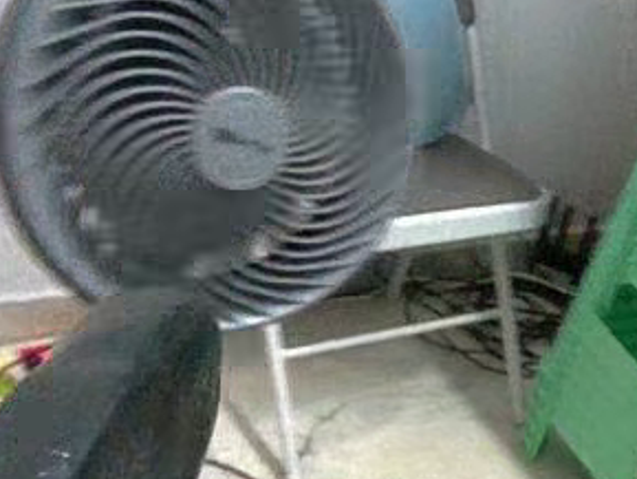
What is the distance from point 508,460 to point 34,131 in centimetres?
94.3

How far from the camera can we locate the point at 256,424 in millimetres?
1269

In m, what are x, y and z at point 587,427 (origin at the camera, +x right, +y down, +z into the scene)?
(0.354, 0.249, 1.144)

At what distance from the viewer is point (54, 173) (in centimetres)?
52.0

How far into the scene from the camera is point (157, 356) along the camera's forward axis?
0.265ft

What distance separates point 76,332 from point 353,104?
516mm

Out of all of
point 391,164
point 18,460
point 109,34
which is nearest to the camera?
point 18,460

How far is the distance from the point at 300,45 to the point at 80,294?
198 mm

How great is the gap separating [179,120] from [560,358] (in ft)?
2.65

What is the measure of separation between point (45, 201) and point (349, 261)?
0.643ft

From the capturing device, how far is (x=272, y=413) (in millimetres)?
1298

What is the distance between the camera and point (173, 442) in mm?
86

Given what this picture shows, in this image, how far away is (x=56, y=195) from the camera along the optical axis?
52.5 cm

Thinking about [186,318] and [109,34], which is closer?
[186,318]

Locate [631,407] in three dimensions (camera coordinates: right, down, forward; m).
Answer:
(0.385, 0.207, 1.062)

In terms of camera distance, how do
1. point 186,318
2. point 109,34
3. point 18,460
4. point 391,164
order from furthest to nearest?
1. point 391,164
2. point 109,34
3. point 186,318
4. point 18,460

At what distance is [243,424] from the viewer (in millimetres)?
1271

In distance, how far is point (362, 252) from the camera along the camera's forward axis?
61.5cm

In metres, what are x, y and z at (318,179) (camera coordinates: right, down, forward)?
(0.000, -0.038, 0.591)

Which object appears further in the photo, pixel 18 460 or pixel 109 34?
pixel 109 34

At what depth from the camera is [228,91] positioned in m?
0.54

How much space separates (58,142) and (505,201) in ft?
2.41
